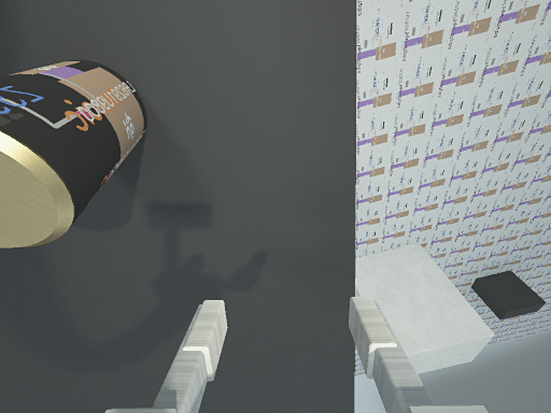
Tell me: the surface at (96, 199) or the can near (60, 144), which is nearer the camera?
the can near (60, 144)
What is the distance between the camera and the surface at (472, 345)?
about 1359 mm
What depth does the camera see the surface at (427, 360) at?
about 1416 mm
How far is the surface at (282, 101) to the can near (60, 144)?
about 155 mm
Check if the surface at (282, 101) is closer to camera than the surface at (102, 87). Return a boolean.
false
